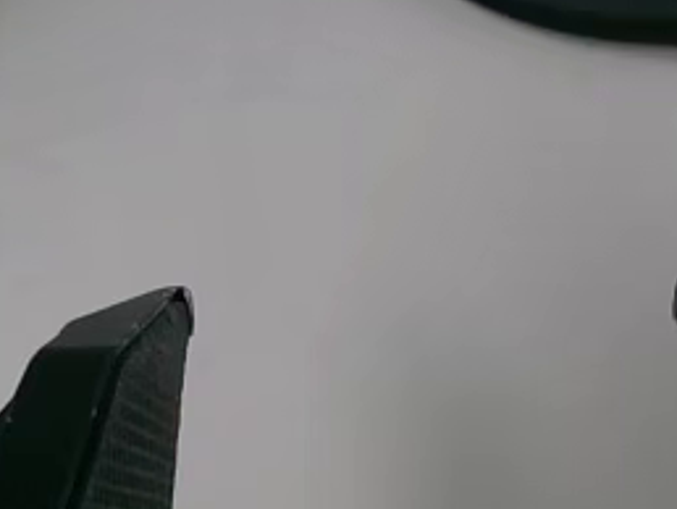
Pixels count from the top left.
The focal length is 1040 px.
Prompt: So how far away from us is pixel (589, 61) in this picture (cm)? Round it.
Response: 28 cm, roughly.

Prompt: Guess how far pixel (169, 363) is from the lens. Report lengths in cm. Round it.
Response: Depth: 9 cm.

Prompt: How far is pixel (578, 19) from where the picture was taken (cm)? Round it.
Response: Approximately 28 cm.

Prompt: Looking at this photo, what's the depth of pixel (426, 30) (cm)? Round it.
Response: Roughly 29 cm from the viewpoint.

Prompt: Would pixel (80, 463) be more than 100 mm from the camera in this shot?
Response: No

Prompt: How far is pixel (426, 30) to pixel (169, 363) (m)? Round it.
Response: About 0.21 m.

